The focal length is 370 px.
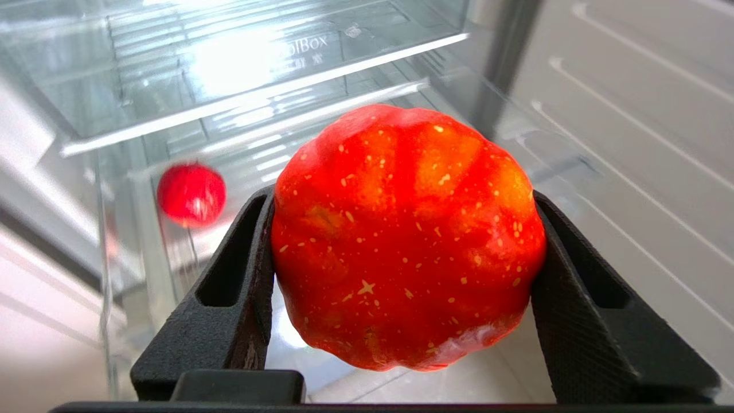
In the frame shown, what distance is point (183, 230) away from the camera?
1.593 ft

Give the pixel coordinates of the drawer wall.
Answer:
(105, 246)

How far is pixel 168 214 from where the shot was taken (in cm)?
47.6

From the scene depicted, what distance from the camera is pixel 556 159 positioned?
16.42 inches

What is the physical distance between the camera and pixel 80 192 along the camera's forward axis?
1.298 feet

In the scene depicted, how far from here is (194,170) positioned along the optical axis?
1.569 feet
